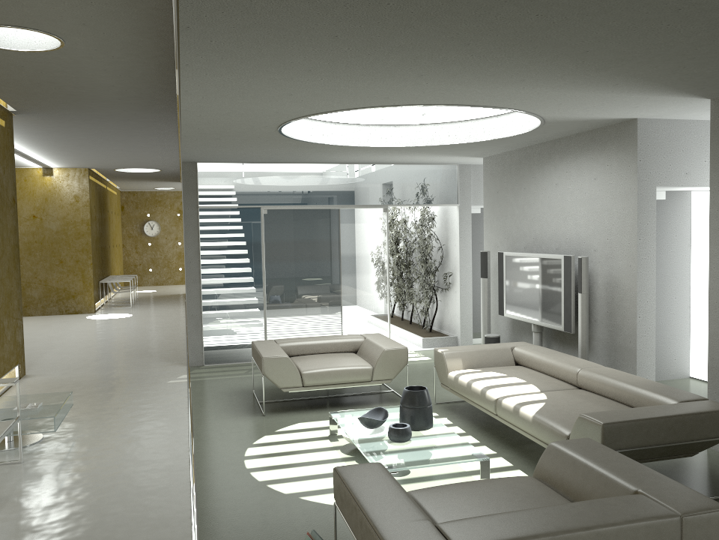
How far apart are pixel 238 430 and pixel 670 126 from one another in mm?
4737

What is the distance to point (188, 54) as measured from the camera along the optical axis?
3.53 metres

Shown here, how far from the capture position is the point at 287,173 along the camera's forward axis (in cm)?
907

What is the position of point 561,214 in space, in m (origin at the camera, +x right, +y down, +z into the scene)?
(2.16, -0.59, 7.09)

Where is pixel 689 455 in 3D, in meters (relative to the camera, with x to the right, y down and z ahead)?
(2.17, 1.22, 4.34)

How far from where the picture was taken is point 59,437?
19.2 ft

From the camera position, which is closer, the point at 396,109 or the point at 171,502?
the point at 171,502

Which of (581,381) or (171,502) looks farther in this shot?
(581,381)

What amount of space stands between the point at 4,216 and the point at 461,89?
5922 millimetres

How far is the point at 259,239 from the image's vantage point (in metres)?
9.01

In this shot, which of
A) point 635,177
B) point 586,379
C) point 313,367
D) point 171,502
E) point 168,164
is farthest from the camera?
point 168,164

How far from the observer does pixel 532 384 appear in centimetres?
561

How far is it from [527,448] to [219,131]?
3897 mm

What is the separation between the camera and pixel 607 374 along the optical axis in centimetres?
521

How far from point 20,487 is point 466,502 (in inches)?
129

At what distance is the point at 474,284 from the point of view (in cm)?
1007

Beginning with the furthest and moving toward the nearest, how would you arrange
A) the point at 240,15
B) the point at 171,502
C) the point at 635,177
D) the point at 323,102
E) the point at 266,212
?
the point at 266,212 → the point at 635,177 → the point at 323,102 → the point at 171,502 → the point at 240,15

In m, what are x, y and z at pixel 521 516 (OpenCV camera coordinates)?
(0.66, 1.00, 2.69)

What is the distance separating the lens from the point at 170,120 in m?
9.04

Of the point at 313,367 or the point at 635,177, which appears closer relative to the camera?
the point at 635,177

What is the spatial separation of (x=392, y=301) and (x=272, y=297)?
16.2 ft

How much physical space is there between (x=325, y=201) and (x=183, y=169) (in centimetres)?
193

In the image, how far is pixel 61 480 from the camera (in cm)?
482
